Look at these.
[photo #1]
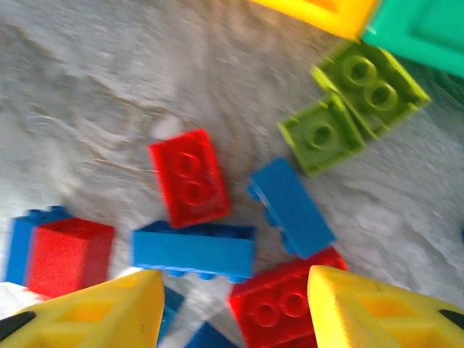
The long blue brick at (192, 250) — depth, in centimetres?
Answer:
roughly 14.3 cm
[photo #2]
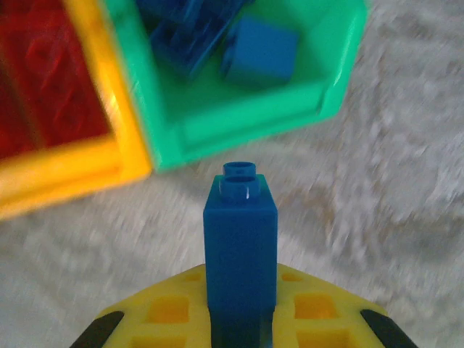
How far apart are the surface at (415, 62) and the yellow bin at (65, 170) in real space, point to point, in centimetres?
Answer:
roughly 27.4 cm
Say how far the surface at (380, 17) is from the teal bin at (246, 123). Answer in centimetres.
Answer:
roughly 17.0 cm
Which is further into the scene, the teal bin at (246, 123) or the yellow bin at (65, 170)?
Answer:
the teal bin
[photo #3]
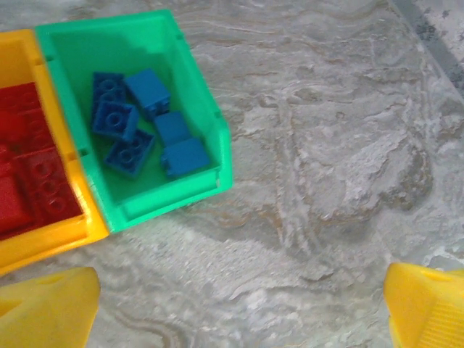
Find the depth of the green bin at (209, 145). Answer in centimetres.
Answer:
roughly 27.9 cm
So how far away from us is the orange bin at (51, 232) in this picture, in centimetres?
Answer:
roughly 21.9 cm
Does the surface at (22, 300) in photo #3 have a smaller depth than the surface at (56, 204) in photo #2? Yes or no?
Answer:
yes
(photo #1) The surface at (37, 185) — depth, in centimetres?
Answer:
roughly 19.1 cm
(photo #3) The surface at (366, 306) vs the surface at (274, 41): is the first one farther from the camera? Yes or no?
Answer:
no
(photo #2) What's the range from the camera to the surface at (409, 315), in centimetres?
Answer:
roughly 21.8 cm
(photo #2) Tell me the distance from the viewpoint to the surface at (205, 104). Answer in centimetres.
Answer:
roughly 19.4 cm
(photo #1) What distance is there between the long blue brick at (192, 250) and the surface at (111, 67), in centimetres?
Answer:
roughly 12.8 cm
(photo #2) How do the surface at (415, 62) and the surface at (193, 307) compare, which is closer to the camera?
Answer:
the surface at (193, 307)
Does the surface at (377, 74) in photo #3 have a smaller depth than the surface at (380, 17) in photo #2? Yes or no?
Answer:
no
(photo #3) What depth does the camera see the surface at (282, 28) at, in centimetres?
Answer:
roughly 41.4 cm
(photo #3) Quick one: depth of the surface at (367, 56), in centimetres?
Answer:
roughly 43.8 cm
